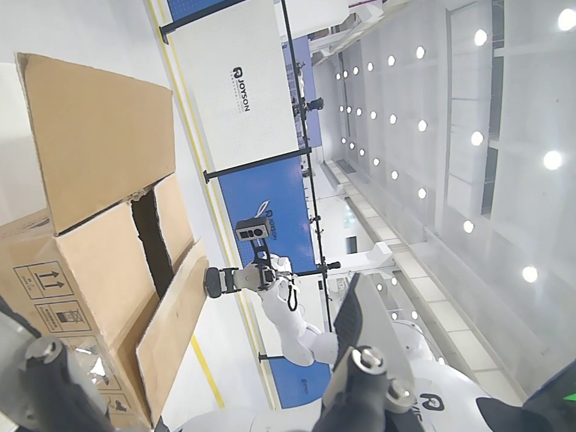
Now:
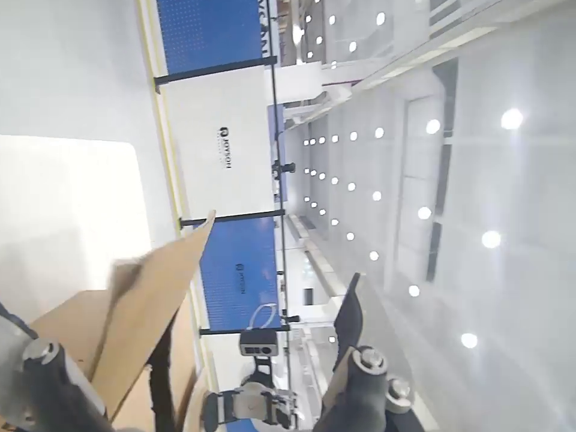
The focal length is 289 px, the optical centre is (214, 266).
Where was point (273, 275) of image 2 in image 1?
[306, 222]
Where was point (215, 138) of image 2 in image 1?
[229, 81]
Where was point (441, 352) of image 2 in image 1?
[498, 289]
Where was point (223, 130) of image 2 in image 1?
[236, 71]
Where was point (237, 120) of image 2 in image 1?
[250, 58]
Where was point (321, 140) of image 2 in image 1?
[355, 70]
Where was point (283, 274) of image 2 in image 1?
[318, 220]
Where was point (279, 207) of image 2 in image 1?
[304, 146]
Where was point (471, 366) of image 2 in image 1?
[532, 301]
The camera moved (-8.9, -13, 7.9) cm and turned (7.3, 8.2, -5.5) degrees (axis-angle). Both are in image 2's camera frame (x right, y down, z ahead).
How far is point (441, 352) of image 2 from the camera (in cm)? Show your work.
Match in image 1: (498, 289)
Lens distortion: too large to triangulate
Estimated depth ≈ 482.1 cm
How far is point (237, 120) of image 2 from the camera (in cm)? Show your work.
Match in image 1: (250, 58)
Lens distortion: too large to triangulate
Estimated depth ≈ 268.8 cm
